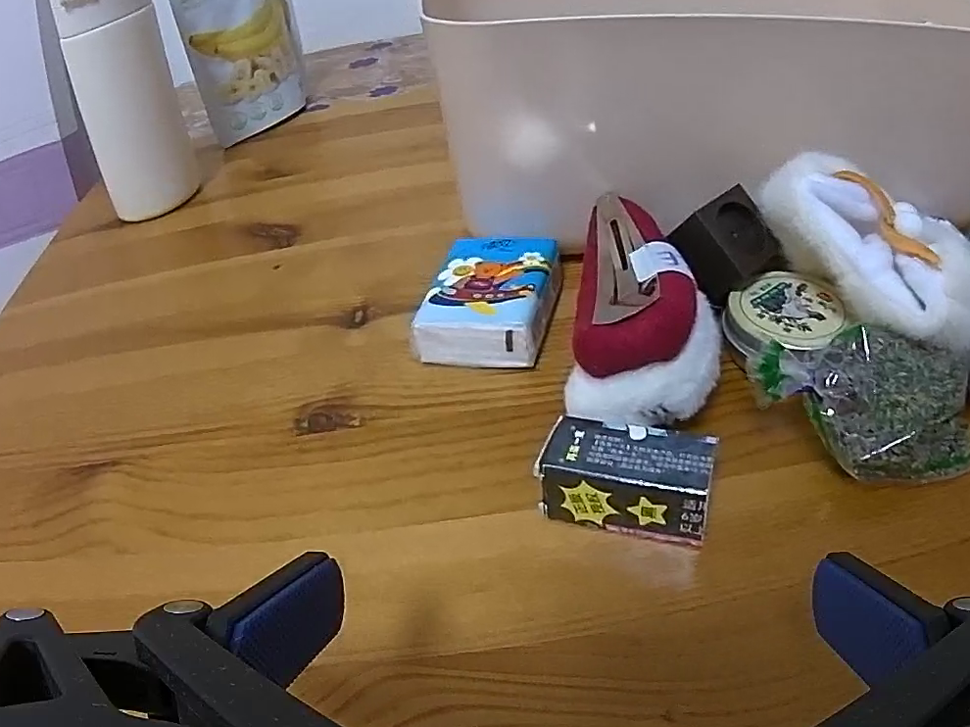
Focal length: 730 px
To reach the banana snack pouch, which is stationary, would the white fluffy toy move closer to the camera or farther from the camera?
Farther.

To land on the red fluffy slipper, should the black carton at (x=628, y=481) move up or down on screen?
Up.

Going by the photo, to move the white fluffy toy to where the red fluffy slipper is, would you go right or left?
Left.

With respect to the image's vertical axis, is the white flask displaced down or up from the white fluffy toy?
Up.

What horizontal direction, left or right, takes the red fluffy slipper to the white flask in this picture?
Left.

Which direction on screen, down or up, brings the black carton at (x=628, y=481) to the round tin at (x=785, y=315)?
Up.

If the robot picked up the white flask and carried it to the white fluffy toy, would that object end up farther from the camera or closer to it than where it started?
Closer.

